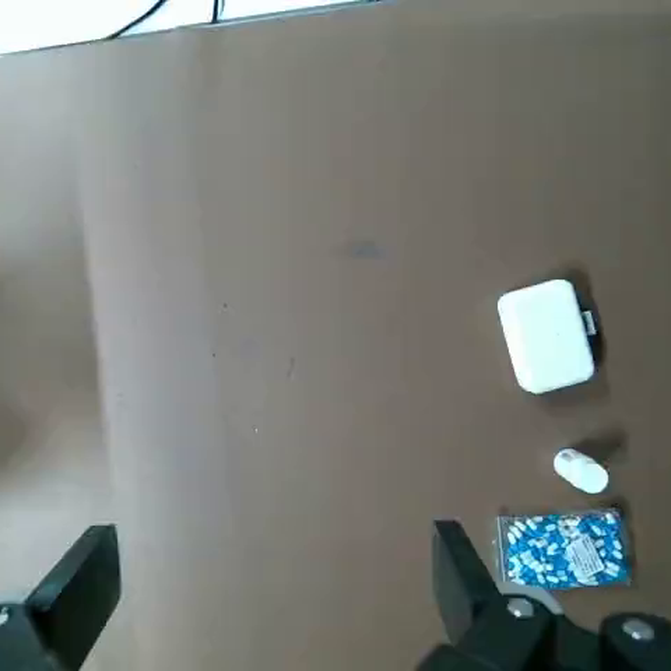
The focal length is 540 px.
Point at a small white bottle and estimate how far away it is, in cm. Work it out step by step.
Location: (576, 467)
Opposite edges: (557, 455), (605, 487)
Apparent span = sqrt((605 - 557)^2 + (487 - 455)^2) = 58 px
True span: about 5.7 cm
Depth = focal length * true span / apparent span = 540 * 5.7 / 58 = 53.1 cm
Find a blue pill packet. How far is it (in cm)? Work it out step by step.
Location: (566, 551)
Opposite edges: (497, 554), (628, 546)
Apparent span = sqrt((628 - 497)^2 + (554 - 546)^2) = 131 px
True span: about 14.0 cm
Depth = focal length * true span / apparent span = 540 * 14.0 / 131 = 57.7 cm
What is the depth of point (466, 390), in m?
0.586
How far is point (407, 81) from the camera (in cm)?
57.8
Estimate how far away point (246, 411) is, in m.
0.596
